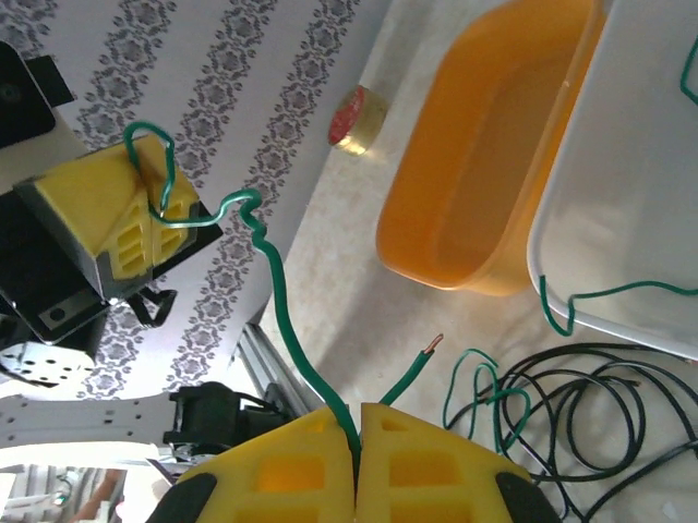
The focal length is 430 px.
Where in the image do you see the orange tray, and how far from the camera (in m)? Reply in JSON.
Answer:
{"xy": [491, 142], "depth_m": 0.408}

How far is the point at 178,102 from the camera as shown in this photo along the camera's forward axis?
0.691 m

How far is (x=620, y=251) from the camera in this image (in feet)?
0.898

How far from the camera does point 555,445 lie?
0.273 meters

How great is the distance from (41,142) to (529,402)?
0.328 m

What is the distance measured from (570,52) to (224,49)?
55.0cm

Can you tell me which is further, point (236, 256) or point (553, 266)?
point (236, 256)

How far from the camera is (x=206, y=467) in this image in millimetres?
66

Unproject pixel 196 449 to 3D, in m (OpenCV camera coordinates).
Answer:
(-0.164, 0.197, 0.457)

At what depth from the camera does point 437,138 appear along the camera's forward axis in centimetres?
41.6

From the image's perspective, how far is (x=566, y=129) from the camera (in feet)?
0.860

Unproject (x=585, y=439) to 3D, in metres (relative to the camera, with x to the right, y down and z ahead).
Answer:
(0.144, 0.106, 0.260)

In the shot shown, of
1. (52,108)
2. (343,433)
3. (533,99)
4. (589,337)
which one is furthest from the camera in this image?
(533,99)

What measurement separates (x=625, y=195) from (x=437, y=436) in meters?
0.272

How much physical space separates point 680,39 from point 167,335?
784 millimetres

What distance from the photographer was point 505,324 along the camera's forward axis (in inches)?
13.19

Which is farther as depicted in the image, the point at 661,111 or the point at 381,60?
the point at 381,60

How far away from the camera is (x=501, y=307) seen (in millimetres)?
344
